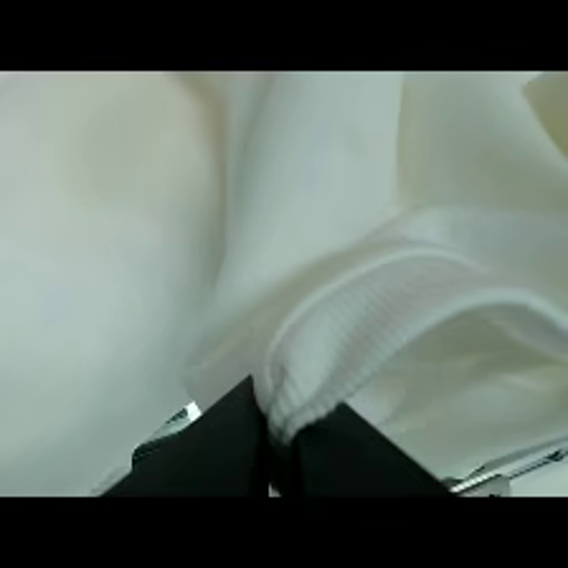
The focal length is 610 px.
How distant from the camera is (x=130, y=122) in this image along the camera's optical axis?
9.87 inches

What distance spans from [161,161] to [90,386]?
0.349 feet

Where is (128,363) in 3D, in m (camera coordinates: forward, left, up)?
(0.278, 0.063, -0.032)

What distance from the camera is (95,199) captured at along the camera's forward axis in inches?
10.03

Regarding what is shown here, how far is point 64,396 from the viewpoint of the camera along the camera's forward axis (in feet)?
0.900

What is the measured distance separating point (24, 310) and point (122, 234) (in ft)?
0.173

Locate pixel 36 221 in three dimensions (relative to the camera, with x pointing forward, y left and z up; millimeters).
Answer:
(251, 94, 30)

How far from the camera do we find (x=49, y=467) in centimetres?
28.2

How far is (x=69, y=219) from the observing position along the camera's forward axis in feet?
0.834

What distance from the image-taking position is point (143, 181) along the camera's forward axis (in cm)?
25.7

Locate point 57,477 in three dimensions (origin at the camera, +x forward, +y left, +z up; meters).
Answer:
(0.285, 0.097, -0.086)

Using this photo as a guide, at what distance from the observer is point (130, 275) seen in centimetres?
26.7

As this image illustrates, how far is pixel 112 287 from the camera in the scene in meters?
0.266

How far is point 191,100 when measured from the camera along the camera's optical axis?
0.251m

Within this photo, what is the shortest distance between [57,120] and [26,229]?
1.81 inches

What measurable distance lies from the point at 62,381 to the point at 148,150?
10.9 centimetres

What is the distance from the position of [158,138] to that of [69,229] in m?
0.053

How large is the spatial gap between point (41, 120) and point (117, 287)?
0.246 ft
